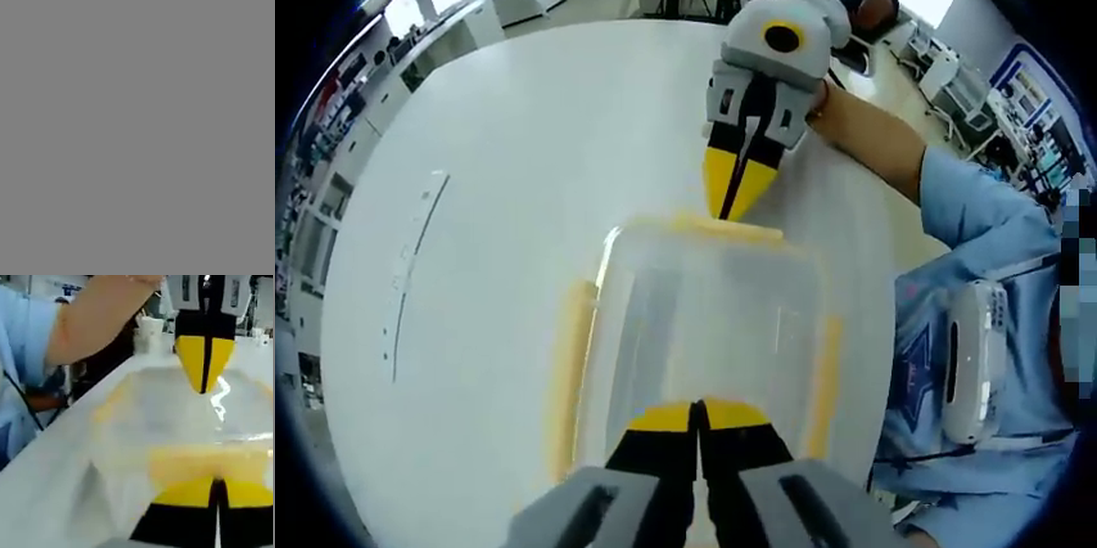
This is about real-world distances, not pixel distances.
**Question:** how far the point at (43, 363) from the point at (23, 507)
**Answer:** Around 283 millimeters, point to point.

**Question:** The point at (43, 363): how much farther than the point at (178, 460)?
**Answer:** 293 millimeters.

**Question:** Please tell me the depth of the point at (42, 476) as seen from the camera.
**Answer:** The depth is 235 millimeters.

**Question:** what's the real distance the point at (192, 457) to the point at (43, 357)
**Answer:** About 361 millimeters.

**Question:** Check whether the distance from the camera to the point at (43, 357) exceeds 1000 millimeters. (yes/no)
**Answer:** no

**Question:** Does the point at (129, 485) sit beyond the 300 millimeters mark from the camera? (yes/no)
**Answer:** no

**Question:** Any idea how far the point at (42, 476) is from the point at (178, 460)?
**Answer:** Estimated: 163 millimeters.

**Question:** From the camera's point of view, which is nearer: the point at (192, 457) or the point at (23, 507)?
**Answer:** The point at (192, 457), it seems.

